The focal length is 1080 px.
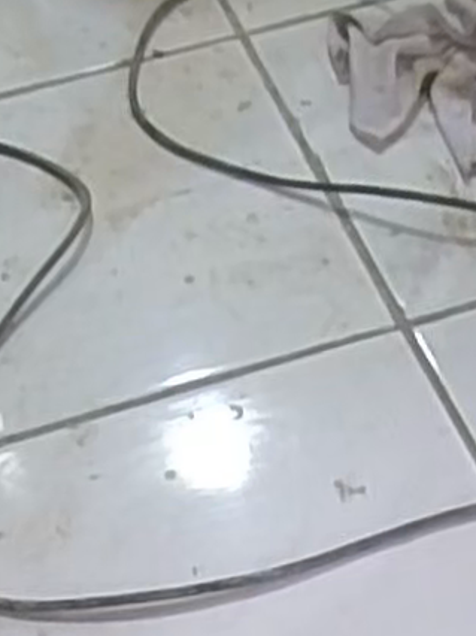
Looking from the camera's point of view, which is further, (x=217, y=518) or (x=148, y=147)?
(x=148, y=147)

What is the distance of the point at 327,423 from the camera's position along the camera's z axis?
2.121 ft

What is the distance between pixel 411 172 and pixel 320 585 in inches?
12.49

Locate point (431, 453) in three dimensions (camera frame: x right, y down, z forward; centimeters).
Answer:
(11.1, 7.8, 63.4)

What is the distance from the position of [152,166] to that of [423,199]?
187 millimetres

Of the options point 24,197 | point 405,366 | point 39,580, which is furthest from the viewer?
point 24,197

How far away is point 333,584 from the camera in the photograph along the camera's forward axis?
58.6 centimetres

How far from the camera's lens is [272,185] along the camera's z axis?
75.8 cm

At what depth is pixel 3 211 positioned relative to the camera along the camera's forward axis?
0.745m

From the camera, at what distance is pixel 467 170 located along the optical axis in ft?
2.538

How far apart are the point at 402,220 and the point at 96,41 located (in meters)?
0.291

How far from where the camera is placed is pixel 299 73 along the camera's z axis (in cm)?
81.9

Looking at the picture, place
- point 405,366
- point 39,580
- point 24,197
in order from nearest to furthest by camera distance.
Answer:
point 39,580
point 405,366
point 24,197

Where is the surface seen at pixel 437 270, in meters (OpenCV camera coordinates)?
(0.129, -0.030, 0.719)

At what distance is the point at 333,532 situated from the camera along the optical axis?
601mm

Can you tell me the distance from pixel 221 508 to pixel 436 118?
13.67 inches

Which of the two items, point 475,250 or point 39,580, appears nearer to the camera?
point 39,580

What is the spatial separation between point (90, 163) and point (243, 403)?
0.225 m

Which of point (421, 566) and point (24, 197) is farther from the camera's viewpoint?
point (24, 197)

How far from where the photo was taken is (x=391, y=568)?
592mm

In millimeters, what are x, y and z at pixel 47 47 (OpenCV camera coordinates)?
(-151, -213, 849)

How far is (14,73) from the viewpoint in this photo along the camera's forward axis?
835 millimetres

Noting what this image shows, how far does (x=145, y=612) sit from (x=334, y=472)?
0.442ft
